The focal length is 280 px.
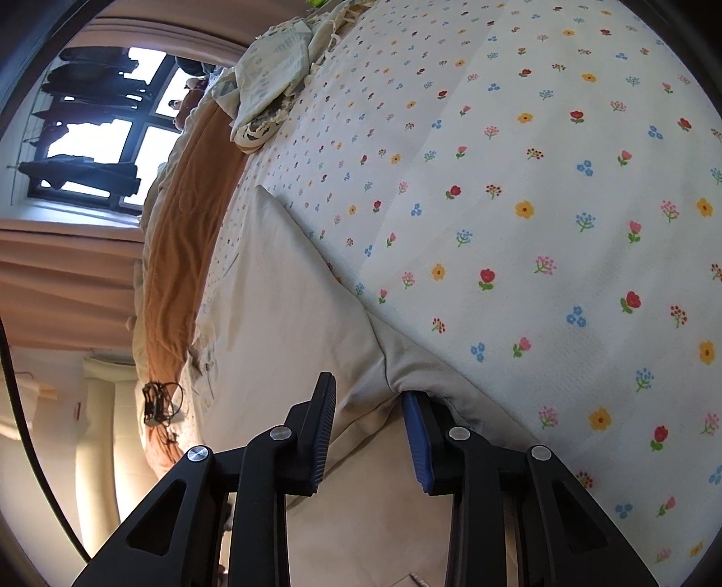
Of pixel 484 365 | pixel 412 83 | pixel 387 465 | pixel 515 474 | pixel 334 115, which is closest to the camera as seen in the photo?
pixel 515 474

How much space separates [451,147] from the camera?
0.388ft

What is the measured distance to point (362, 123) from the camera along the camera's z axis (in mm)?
181

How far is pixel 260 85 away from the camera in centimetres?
36.2

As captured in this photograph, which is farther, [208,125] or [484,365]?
[208,125]

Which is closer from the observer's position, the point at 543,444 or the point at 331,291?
the point at 543,444

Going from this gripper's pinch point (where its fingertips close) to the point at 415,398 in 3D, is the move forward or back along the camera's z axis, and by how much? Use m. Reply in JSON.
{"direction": "back", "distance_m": 0.030}

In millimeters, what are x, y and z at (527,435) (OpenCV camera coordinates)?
(56, 43, 77)

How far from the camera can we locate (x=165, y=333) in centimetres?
63.9

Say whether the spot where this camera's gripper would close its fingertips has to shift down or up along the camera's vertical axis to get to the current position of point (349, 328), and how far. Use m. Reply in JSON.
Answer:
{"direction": "up", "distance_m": 0.028}

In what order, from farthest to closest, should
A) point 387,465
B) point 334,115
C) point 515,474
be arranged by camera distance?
point 334,115, point 387,465, point 515,474

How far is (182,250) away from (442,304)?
2.269ft

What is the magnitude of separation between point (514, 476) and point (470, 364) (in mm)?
47

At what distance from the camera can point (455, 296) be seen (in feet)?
0.358

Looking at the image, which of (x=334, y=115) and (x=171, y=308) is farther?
(x=171, y=308)

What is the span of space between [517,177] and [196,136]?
72.6cm

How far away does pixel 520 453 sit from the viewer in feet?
0.223

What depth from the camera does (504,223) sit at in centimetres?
9.5

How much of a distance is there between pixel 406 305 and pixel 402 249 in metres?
0.029

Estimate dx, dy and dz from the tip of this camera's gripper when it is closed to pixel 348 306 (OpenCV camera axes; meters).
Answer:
(-0.010, -0.039, 0.019)

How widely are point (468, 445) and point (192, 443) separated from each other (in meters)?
0.853

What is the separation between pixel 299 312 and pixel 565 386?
165 mm

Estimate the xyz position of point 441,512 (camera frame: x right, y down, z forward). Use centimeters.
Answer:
(3.2, 8.4, 9.1)

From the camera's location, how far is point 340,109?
21.0cm

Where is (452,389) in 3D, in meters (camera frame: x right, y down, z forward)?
(0.032, 0.029, 0.096)

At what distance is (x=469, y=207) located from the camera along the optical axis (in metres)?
0.108

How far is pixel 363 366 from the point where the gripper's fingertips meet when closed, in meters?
0.011
